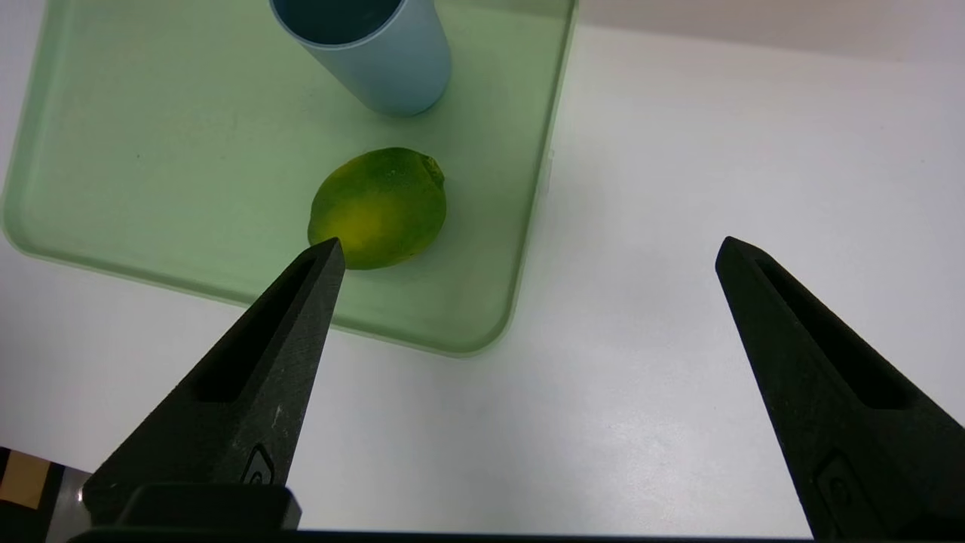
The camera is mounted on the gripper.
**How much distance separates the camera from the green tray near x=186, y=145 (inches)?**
~13.7 inches.

